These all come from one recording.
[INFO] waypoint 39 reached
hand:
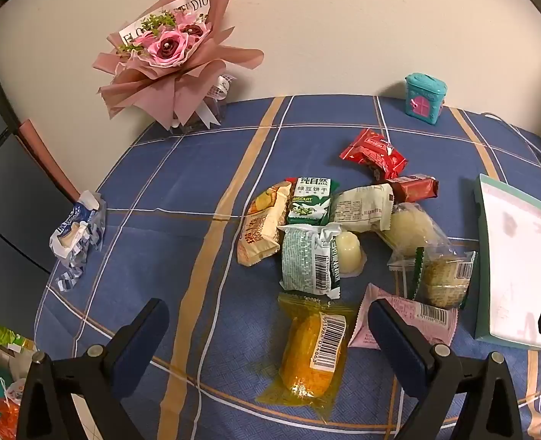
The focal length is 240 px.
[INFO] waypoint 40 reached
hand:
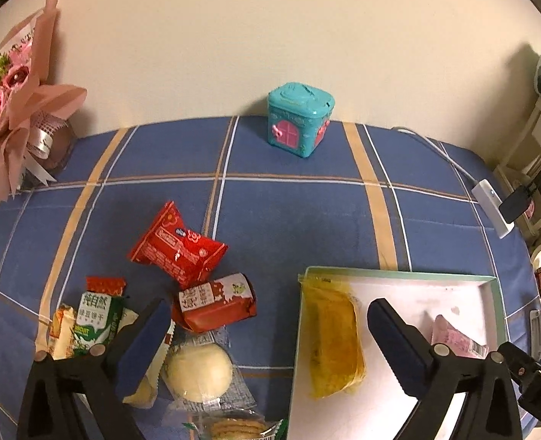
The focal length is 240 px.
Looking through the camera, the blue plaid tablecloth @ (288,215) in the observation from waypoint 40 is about 27.9 cm away.
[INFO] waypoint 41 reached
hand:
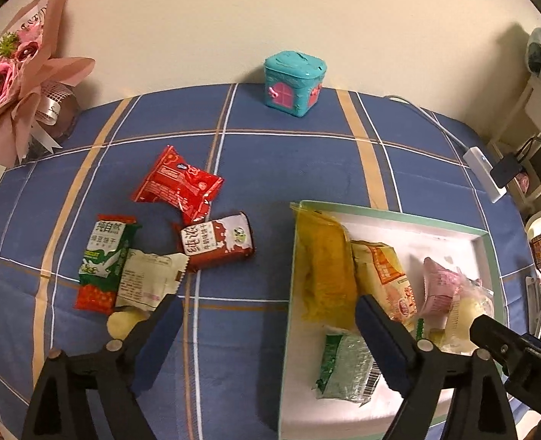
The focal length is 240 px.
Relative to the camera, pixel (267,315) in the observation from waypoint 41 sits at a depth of 20.7 cm.
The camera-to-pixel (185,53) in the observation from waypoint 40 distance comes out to 29.3 cm.
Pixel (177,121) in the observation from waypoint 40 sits 38.7 cm from the camera.
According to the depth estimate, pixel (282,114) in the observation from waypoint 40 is 29.3 cm from the camera.
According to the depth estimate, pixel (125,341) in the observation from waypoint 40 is 6.5 cm from the camera.
